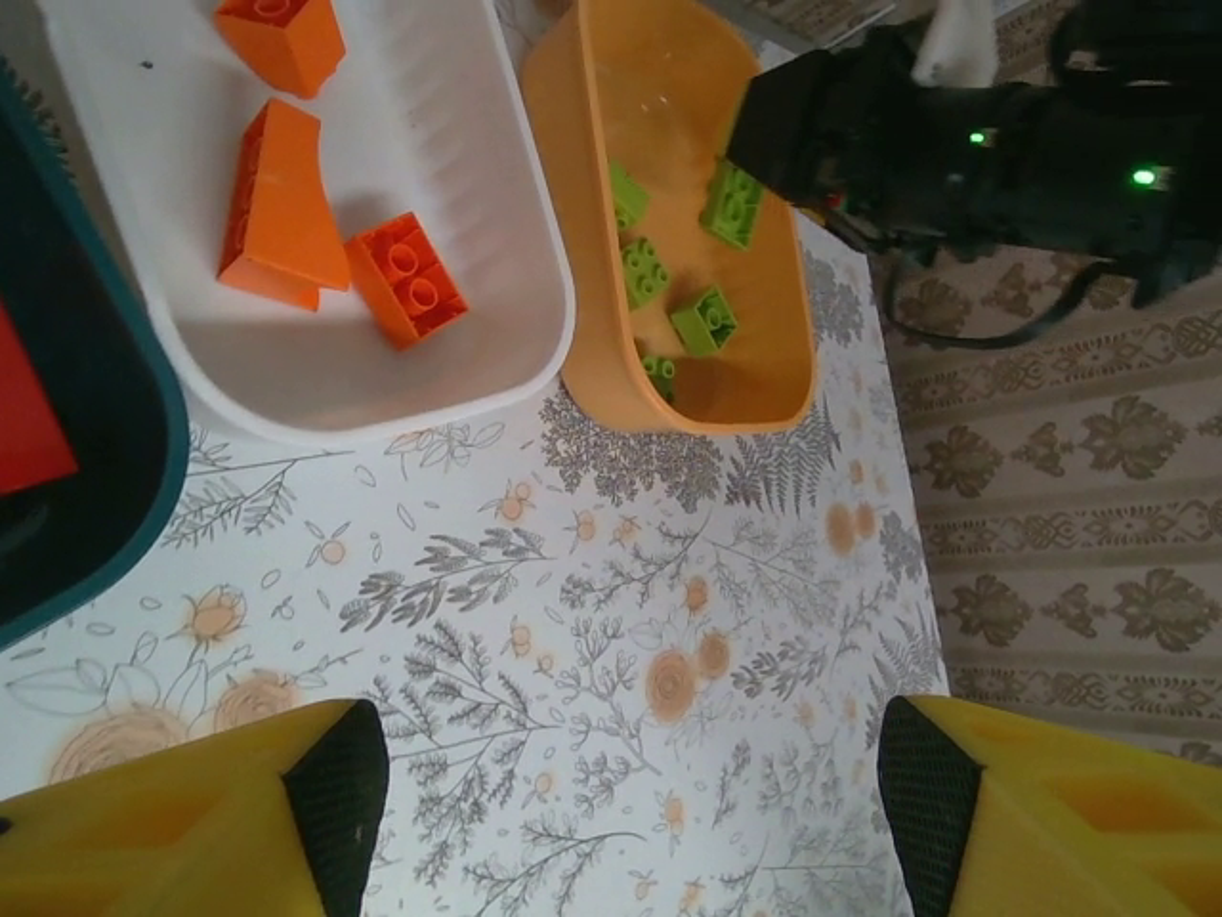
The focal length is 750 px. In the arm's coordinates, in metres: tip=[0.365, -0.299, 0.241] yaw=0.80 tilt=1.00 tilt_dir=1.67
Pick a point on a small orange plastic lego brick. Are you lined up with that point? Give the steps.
Small orange plastic lego brick: pixel (281, 253)
Going straight down, the gripper lands at: (163, 683)
Offset right in the picture ≈ 0.011 m
Offset up in the picture ≈ 0.147 m
Picture right, in the arm's axes = (cos(yaw), sin(yaw)) = (cos(0.80), sin(0.80)) = (0.697, 0.717)
Picture up, in the arm's axes = (-sin(yaw), cos(yaw)) = (-0.717, 0.697)
Move = offset right * picture right + offset up * picture up = 0.011 * (0.697, 0.717) + 0.147 * (-0.717, 0.697) = (-0.098, 0.110) m
New position = tip + move = (0.365, -0.299) + (-0.098, 0.110) = (0.267, -0.189) m
Distance to move = sqrt((-0.098)^2 + 0.110^2) = 0.147 m
Lined up (within 0.02 m)? 0.147 >= 0.02, so no
